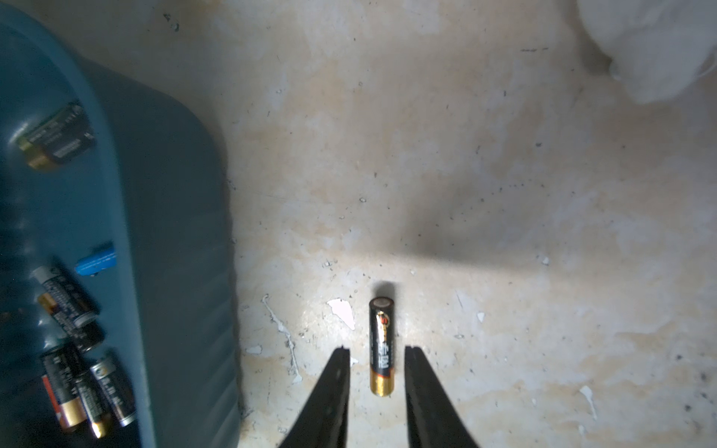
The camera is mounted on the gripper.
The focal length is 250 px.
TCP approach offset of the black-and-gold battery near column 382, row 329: 0.032 meters
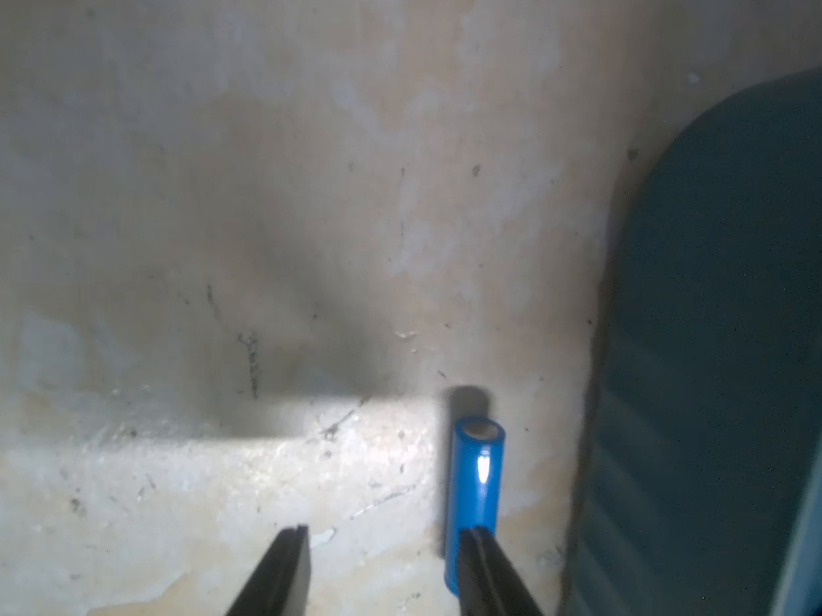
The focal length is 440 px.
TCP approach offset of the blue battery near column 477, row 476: 0.022 meters
